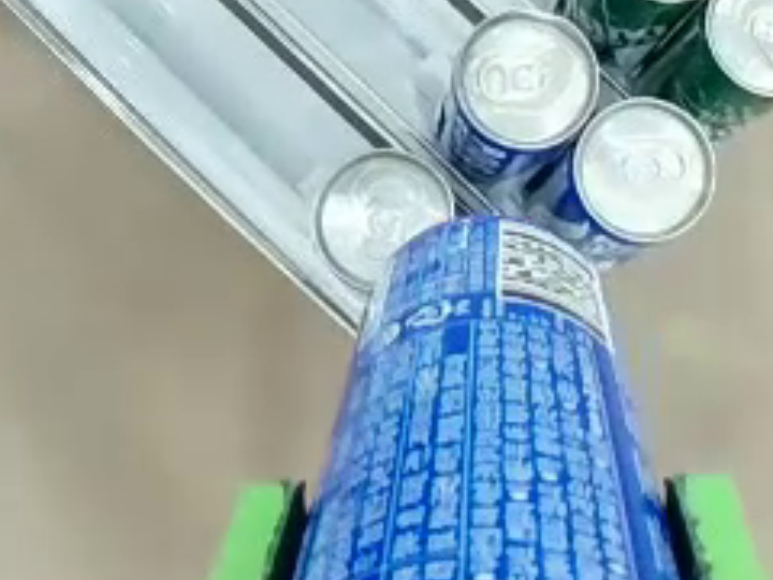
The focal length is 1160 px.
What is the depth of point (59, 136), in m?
0.53
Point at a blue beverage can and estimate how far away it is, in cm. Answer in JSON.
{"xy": [526, 75], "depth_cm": 41.0}
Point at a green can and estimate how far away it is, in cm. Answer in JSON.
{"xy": [761, 43], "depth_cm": 42.0}
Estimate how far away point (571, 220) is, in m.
0.43
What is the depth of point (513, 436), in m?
0.14
